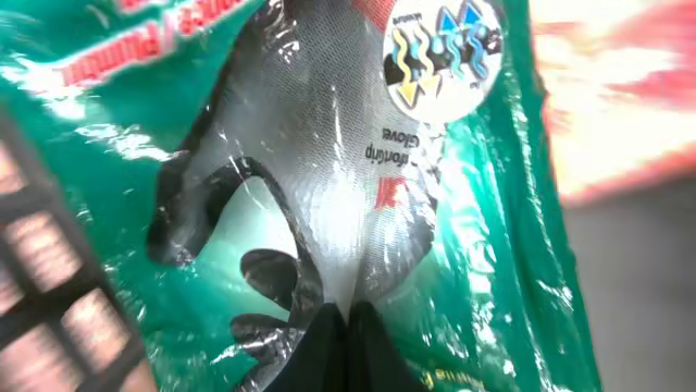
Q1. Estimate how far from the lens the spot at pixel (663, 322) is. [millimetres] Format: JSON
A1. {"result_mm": 159}

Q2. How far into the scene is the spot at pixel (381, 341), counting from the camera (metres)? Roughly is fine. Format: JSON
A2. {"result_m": 0.07}

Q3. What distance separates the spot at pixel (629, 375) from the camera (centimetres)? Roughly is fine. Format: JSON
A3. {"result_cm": 16}

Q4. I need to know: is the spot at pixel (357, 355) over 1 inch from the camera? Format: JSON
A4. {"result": true}

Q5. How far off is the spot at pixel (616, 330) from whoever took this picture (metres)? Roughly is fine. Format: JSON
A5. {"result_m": 0.16}

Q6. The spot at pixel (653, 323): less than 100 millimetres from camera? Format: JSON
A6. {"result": false}

